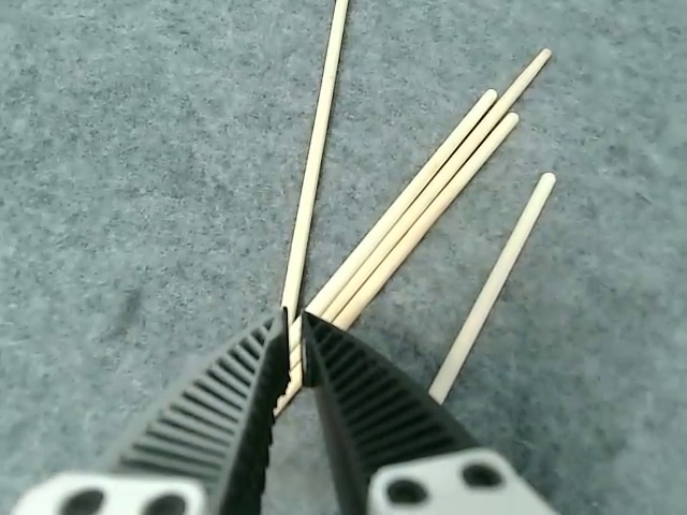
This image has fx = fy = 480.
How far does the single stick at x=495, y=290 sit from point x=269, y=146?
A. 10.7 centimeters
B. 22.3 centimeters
A
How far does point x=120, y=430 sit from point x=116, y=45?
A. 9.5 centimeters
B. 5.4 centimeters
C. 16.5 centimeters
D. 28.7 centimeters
C
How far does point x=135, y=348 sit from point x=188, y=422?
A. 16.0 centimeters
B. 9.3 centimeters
B
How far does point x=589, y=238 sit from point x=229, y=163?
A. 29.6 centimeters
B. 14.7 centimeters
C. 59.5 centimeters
B
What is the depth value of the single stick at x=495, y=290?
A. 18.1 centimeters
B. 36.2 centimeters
A
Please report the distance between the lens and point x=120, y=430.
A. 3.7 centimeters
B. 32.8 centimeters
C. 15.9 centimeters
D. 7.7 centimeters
C
